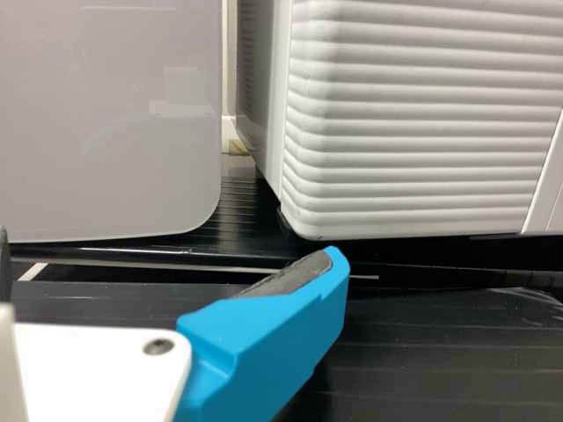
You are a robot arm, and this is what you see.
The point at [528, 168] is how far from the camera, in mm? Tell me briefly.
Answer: The point at [528, 168] sits 256 millimeters from the camera.
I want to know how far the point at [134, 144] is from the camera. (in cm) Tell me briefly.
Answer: From where the picture was taken, the point at [134, 144] is about 26.3 centimeters away.
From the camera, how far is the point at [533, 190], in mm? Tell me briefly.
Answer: The point at [533, 190] lies at roughly 264 millimeters from the camera.
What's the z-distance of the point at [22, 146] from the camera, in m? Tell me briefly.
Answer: The depth of the point at [22, 146] is 0.248 meters.
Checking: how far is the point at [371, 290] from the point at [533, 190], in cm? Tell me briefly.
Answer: Going straight from the point at [371, 290] to the point at [533, 190] covers 12.6 centimeters.
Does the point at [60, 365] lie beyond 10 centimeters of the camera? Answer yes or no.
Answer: no
